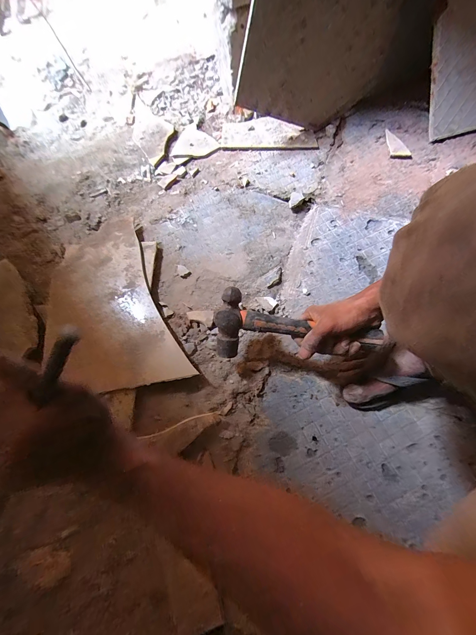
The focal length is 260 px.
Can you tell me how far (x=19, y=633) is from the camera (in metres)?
0.378

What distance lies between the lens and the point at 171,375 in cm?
47.5

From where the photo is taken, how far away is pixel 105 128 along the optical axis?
0.783 metres

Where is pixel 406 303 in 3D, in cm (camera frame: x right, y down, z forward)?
(9.4, -0.8, 14.7)

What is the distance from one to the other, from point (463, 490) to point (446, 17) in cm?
94.3

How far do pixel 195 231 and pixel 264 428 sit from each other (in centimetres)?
45.5

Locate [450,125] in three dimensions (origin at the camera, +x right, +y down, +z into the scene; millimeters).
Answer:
(533, -481, 660)

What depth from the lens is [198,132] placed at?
72.8 centimetres

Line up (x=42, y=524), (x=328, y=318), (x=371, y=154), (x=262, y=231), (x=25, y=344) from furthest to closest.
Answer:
(x=371, y=154) > (x=262, y=231) > (x=25, y=344) > (x=42, y=524) > (x=328, y=318)

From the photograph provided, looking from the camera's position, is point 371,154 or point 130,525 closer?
point 130,525

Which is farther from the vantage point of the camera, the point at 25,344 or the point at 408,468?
the point at 25,344

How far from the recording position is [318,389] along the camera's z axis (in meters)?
0.489

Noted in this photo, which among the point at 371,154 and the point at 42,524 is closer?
the point at 42,524

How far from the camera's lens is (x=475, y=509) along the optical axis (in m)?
0.243

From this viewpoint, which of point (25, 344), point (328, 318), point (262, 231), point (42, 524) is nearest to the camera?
point (328, 318)

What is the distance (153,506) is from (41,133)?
3.360 ft

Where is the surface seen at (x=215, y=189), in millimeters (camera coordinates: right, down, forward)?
(-58, -324, 665)

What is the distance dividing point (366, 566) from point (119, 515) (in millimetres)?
409

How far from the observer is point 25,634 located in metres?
0.377

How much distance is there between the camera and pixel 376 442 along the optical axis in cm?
45.5

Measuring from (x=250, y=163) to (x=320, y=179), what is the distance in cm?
18.4

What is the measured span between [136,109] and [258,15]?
44.4cm

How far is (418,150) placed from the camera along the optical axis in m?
0.668
